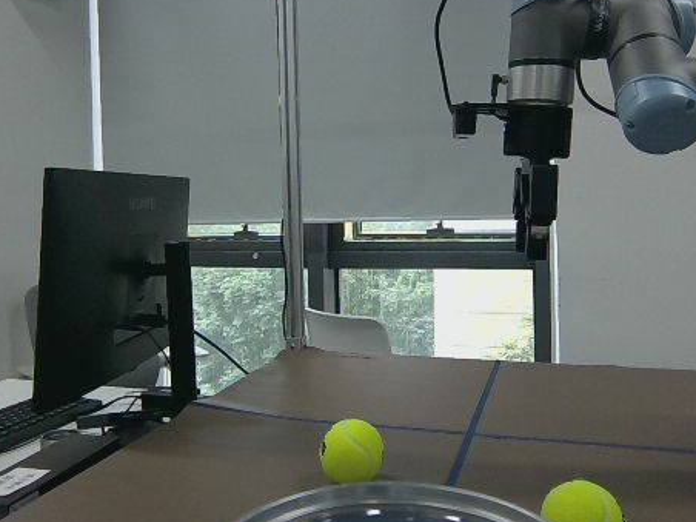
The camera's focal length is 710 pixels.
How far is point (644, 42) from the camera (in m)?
0.718
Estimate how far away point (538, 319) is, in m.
2.479
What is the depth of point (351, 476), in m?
0.725
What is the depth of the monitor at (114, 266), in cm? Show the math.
Physical size ≈ 31.6 cm
Edges: (114, 173), (114, 382)
Apparent size = 382 - 173 = 209 px
Distance from the camera = focal length × physical size / apparent size = 710 × 31.6 / 209 = 107.3 cm
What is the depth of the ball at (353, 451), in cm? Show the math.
Physical size ≈ 6.4 cm
Edges: (321, 451), (382, 451)
Apparent size = 382 - 321 = 61 px
Distance from the camera = focal length × physical size / apparent size = 710 × 6.4 / 61 = 74.5 cm
